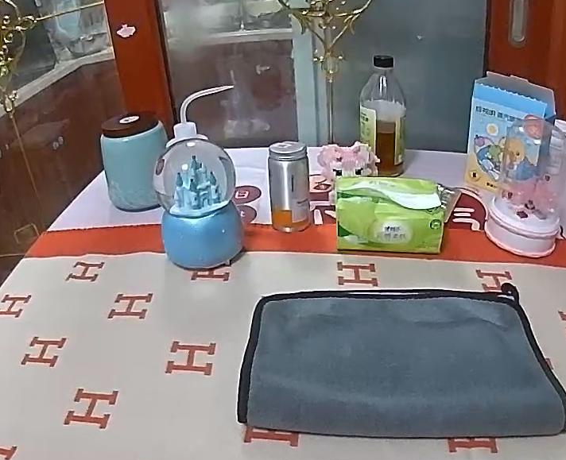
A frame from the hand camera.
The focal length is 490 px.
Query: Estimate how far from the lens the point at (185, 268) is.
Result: In this image, the depth of the point at (185, 268) is roughly 61 cm.
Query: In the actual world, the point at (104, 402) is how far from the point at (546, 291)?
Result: The distance separating the point at (104, 402) and the point at (546, 291) is roughly 52 cm.
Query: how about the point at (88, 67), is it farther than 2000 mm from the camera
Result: No
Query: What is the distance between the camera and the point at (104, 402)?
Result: Along the camera's viewing axis, the point at (104, 402) is 42 cm out.
